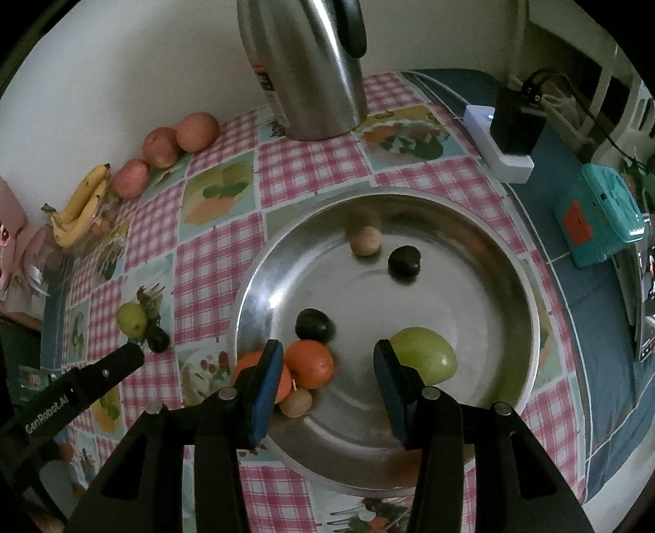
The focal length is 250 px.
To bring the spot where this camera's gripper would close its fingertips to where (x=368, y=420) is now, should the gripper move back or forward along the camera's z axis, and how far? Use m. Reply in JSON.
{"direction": "forward", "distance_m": 0.036}

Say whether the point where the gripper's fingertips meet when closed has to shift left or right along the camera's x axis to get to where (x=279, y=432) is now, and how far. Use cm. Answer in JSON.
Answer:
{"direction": "left", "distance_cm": 3.5}

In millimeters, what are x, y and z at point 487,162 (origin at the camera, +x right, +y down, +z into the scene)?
(178, -131, 212)

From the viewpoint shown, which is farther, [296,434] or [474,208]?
[474,208]

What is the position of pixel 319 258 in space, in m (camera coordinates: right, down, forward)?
(-0.006, -0.020, 0.215)

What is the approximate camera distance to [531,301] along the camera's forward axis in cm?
13.6

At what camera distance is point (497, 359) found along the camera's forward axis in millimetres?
151

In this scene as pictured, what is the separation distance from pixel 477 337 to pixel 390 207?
4.94 inches

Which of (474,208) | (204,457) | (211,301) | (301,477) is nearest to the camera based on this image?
(204,457)

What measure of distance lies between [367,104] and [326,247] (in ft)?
0.793

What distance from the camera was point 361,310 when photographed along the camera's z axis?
197mm

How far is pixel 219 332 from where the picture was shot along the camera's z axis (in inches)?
8.56

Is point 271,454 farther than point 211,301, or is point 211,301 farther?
point 211,301

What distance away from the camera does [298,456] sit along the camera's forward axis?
0.469 feet

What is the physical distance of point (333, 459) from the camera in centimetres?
14.8

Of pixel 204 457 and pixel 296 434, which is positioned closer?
pixel 204 457

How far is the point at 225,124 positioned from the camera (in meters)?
0.350

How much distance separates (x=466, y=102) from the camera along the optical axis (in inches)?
9.45

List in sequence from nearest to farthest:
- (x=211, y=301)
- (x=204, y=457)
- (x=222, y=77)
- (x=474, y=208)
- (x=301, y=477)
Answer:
(x=204, y=457) → (x=301, y=477) → (x=474, y=208) → (x=211, y=301) → (x=222, y=77)

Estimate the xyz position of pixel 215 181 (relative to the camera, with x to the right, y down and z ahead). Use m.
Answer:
(-0.146, -0.132, 0.289)

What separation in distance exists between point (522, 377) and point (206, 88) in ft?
1.752

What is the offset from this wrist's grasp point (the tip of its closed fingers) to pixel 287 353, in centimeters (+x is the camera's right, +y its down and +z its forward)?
(-2.8, 1.4, 4.0)

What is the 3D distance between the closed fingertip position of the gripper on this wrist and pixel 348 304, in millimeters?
76

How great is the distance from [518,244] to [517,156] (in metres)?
0.099

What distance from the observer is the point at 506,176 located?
198 mm

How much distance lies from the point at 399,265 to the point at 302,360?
0.329 ft
